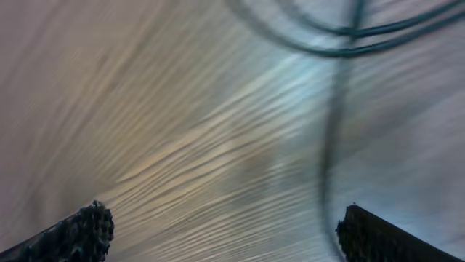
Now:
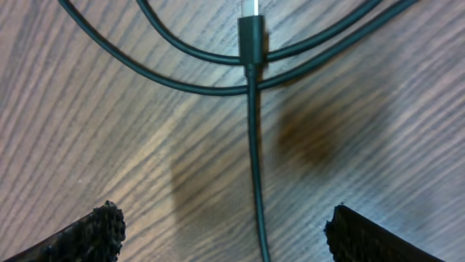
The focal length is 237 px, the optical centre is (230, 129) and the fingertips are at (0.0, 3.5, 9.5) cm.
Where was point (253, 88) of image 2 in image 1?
[349, 51]
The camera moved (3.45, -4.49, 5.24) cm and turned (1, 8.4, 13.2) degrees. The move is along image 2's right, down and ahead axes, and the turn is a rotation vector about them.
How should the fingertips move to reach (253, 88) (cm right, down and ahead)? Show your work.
Match in image 1: (349, 51)
Lens distortion: small
Corrected for the turn = (349, 51) rotated by (-1, -8.4, -13.2) degrees = (289, 40)
Shift in y = 40 - 88 = -48 px
Pixels from centre = 40 - 129 = -89 px
Depth = (focal length × move down - pixels from centre × move ahead) / shift = (237 × (-4.49) - (-89) × 5.24) / (-48) = (-1064.13 - (-466.36)) / (-48) = -597.77 / (-48) = 12.5 cm
Right of the camera = (x - centre x) × depth / focal length = (253 - 230) × 12.5 / 237 = 1.2 cm
Down from the camera = (y - centre y) × depth / focal length = (88 - 129) × 12.5 / 237 = -2.2 cm
Offset = (right, down, depth) - fingertips = (1.2, -2.2, 12.5) - (0.0, 3.5, 9.5) = (1.2, -5.7, 3.0) cm
Would closing now pinch that exact spot? no
